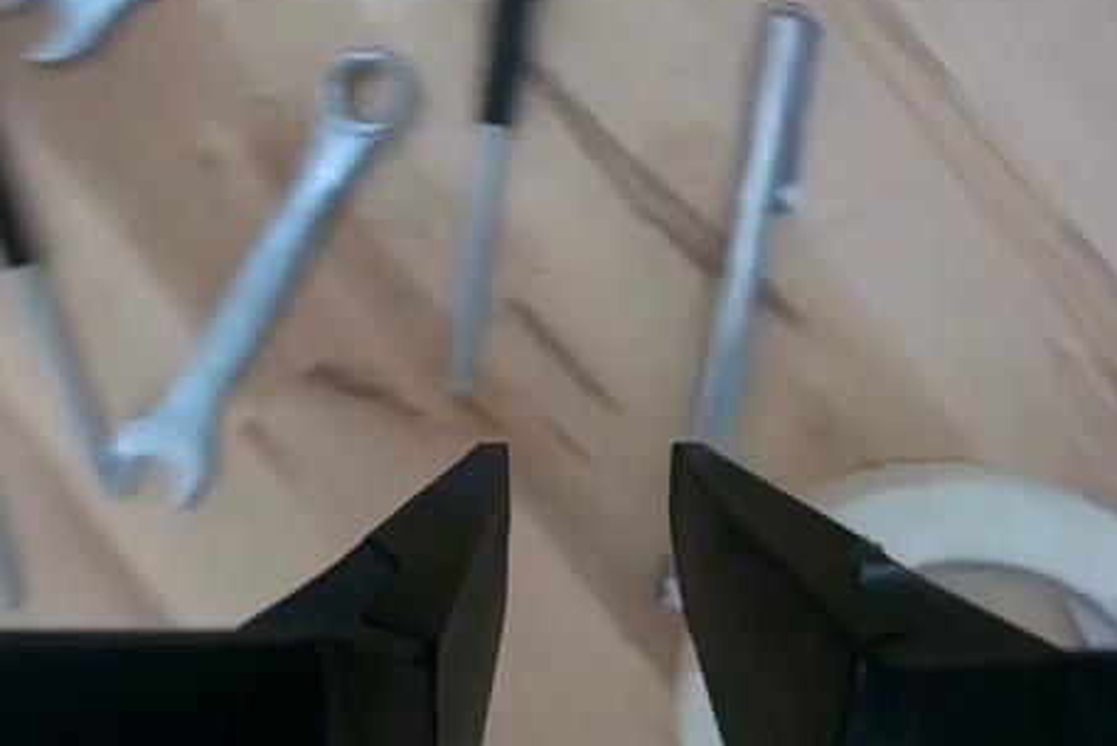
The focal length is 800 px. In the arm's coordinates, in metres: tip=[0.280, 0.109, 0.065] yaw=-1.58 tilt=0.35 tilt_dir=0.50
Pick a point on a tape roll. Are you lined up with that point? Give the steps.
Tape roll: pixel (1002, 562)
Where the gripper would land: (617, 394)
Error right in the image ≈ 0.078 m
Error up in the image ≈ -0.030 m
Image right, in the arm's axes = (cos(yaw), sin(yaw)) = (cos(-1.58), sin(-1.58)) = (-0.009, -1.000)
Image up, in the arm's axes = (-sin(yaw), cos(yaw)) = (1.000, -0.009)
Move = error right × image right + error up × image up = 0.078 × (-0.009, -1.000) + (-0.030) × (1.000, -0.009) = (-0.031, -0.078) m
Goal = tip + move = (0.280, 0.109) + (-0.031, -0.078) = (0.249, 0.031) m
Distance to move = √((-0.031)² + (-0.078)²) = 0.084 m
Lined up (within 0.02 m)? 0.084 ≥ 0.02, so no
